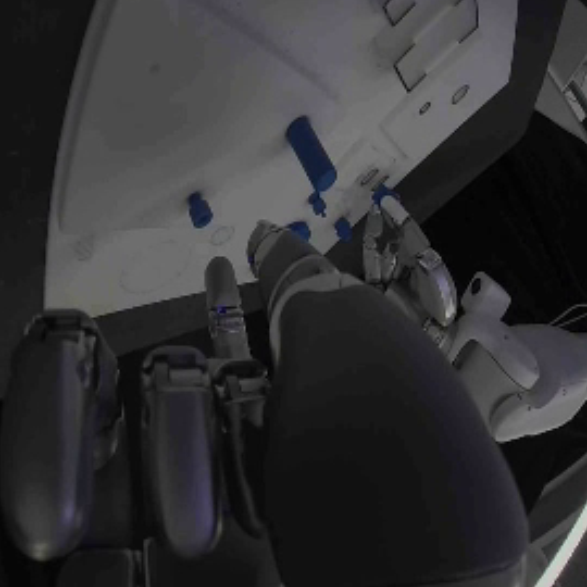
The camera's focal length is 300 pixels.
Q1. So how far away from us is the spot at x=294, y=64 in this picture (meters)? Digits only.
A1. 0.14

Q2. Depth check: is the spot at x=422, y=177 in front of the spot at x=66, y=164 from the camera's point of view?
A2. No

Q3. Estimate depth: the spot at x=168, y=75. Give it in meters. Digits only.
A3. 0.10

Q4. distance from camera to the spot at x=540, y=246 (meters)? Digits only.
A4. 0.99

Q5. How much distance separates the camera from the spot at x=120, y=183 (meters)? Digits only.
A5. 0.13

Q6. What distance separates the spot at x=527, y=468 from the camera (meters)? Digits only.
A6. 0.86

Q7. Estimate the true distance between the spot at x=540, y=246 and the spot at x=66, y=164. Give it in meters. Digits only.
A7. 1.47

